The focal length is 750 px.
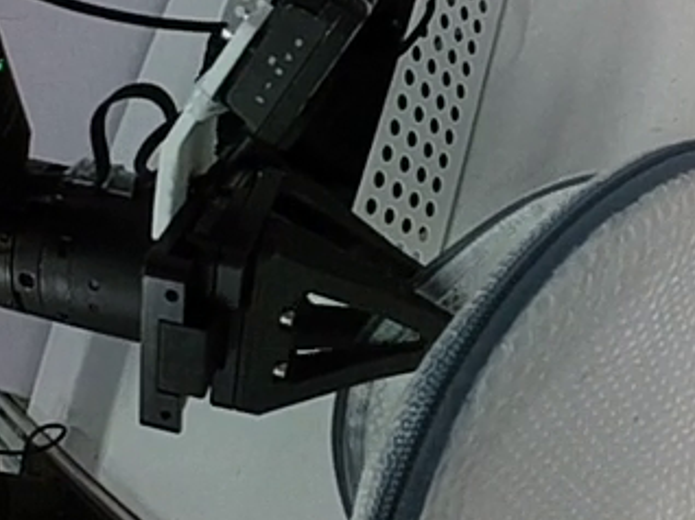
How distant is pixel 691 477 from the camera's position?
0.492ft

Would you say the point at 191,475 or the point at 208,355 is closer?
the point at 208,355

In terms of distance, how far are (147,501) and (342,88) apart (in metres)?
0.369

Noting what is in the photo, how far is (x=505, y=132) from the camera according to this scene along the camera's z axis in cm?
43.0

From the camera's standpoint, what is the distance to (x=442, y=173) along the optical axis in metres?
0.425

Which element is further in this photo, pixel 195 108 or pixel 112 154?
pixel 112 154

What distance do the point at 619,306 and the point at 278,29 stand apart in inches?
5.24

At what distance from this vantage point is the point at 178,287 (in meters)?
0.211

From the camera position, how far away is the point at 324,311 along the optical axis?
0.880 feet

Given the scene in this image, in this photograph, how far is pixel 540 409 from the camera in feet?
0.388

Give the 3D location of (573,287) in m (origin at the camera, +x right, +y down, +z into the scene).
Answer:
(0.036, 0.005, 0.118)

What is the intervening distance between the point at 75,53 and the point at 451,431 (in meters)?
0.772

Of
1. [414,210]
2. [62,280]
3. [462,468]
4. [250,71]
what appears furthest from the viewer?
[414,210]

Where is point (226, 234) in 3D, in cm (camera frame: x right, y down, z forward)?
(-3.7, -0.7, 22.5)

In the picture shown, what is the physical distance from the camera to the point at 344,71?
42.9cm

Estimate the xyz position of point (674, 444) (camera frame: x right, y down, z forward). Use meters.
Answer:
(0.068, 0.039, 0.144)

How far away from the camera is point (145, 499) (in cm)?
57.9

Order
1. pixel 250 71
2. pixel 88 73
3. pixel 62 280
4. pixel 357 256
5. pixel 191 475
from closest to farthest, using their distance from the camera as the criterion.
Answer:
pixel 250 71 → pixel 62 280 → pixel 357 256 → pixel 191 475 → pixel 88 73

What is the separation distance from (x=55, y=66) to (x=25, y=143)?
585mm

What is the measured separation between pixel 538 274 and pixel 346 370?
0.147 metres

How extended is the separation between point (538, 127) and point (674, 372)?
0.296 meters

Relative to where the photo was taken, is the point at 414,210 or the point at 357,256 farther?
the point at 414,210

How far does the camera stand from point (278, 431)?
49.4 cm
